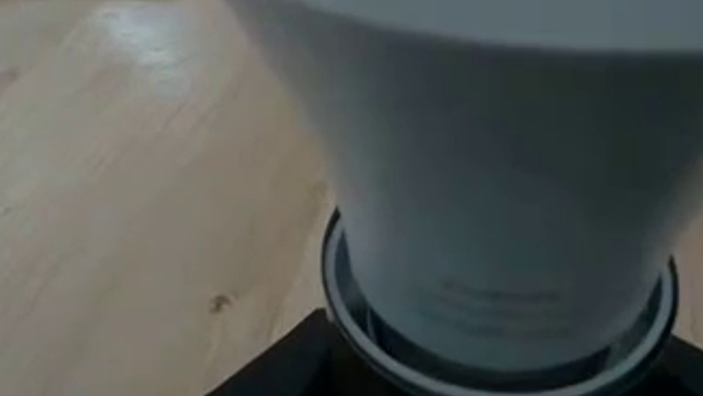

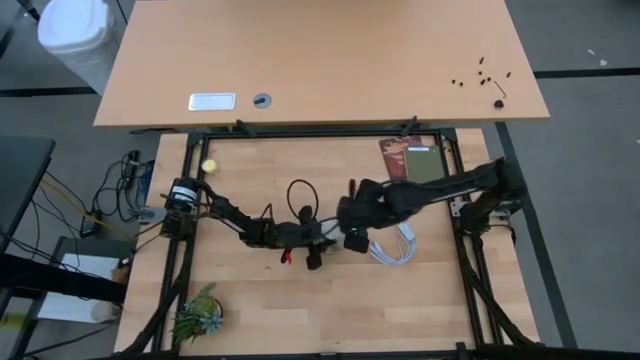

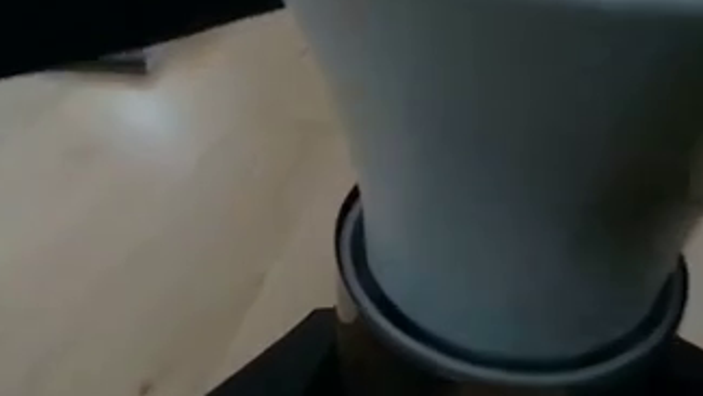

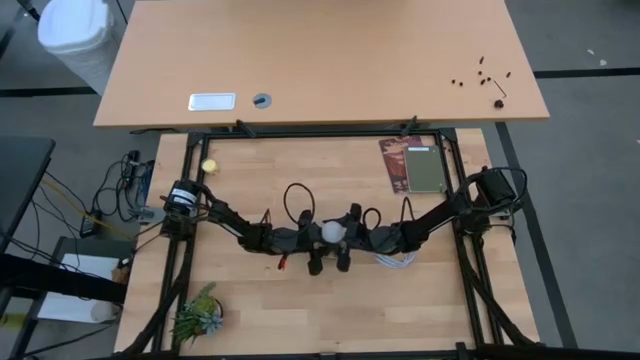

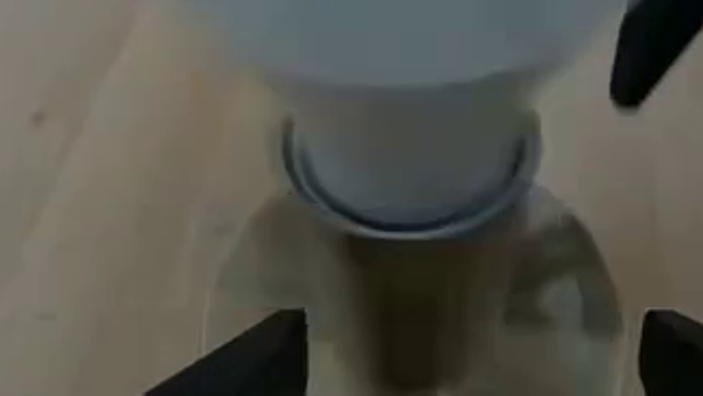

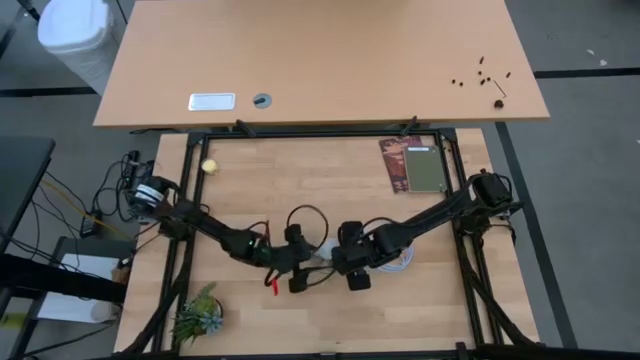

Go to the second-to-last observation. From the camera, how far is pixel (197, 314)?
18.4 cm
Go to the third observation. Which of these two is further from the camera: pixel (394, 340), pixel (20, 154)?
pixel (20, 154)
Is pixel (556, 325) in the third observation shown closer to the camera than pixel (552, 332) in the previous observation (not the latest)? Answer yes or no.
yes
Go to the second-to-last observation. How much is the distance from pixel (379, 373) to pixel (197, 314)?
5.1 cm
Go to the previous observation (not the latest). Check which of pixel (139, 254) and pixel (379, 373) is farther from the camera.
pixel (139, 254)
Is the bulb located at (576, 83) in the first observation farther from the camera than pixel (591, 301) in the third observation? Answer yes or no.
no
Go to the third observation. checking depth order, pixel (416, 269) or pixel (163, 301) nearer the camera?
pixel (416, 269)
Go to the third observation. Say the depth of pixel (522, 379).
6.5 cm
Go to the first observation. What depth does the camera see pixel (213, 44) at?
27.6 cm
